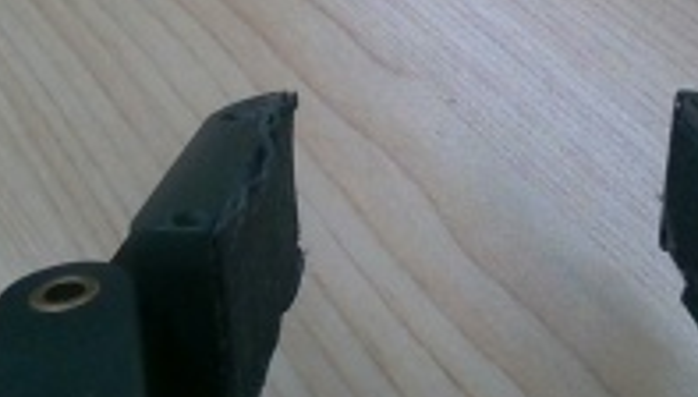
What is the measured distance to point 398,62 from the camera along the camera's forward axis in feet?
0.570

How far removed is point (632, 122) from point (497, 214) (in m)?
0.034

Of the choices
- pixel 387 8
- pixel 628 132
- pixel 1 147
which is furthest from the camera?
pixel 1 147

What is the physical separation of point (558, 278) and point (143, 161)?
3.90 inches

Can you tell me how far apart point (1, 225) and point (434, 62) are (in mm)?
110

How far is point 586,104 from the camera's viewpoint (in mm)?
158

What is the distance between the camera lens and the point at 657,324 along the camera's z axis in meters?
0.143

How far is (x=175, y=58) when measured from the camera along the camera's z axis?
0.630 feet

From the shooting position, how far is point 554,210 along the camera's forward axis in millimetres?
154

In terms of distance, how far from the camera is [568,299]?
0.149 meters

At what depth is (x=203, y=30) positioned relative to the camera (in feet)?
0.630

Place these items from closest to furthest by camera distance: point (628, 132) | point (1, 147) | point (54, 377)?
point (54, 377) → point (628, 132) → point (1, 147)

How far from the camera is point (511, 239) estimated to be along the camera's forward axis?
0.155m

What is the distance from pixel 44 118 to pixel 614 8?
141 mm

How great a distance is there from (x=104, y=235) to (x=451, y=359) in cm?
8.5

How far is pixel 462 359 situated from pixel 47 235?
0.333 ft

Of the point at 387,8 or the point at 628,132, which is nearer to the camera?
the point at 628,132

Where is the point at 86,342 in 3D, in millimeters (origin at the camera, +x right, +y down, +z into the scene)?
(-18, 10, 56)

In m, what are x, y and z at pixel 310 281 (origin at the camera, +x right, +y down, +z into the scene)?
(-0.008, 0.017, 0.166)

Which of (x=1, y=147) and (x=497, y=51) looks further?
(x=1, y=147)

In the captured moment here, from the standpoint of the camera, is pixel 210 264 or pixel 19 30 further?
pixel 19 30

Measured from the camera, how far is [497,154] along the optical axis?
16.1 cm

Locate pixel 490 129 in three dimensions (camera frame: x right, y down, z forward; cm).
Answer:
(3.0, -1.5, 16.3)
